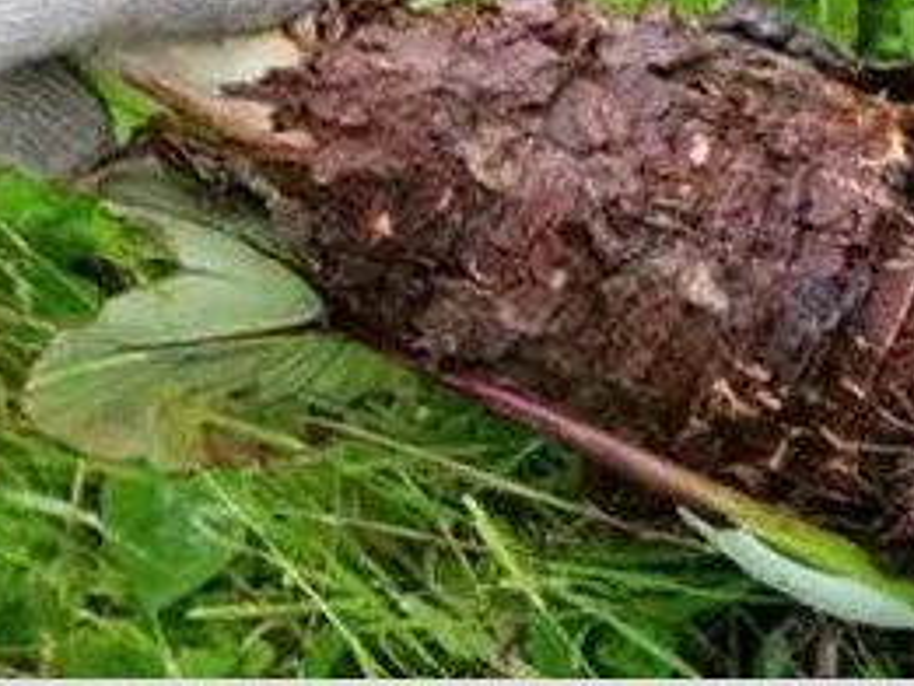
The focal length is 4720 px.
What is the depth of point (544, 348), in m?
1.142
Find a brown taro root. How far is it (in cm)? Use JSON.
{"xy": [768, 243], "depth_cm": 113.2}
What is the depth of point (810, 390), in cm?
113.7
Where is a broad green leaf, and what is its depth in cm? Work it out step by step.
Location: (194, 358)
Opposite edges: (26, 404), (323, 313)
Span in pixels = √((323 - 26)² + (404 - 313)²) = 311 px
Real span ≈ 7.6 cm
Depth = focal length · real span / span in pixels = 4720 · 7.6 / 311 = 115.3 cm
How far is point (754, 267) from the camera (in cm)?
113.1
